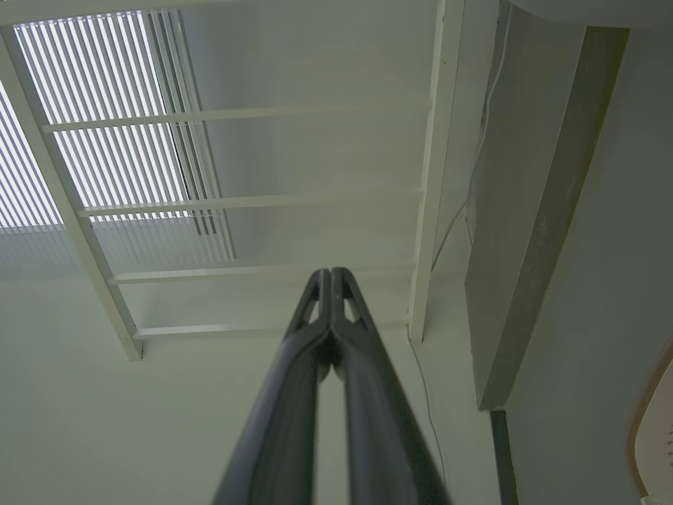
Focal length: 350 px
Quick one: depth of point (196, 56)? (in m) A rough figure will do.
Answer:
0.79 m
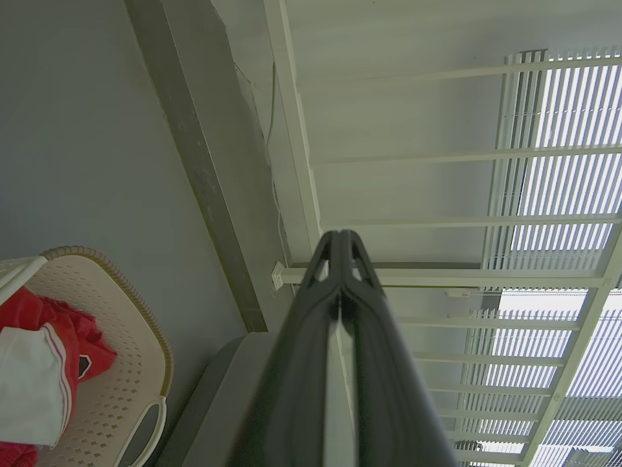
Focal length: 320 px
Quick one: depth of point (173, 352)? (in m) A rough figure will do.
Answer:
0.68 m
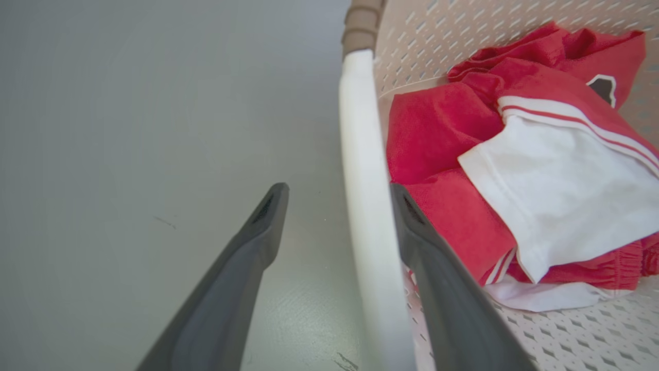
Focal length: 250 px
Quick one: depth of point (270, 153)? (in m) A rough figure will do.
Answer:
0.22 m
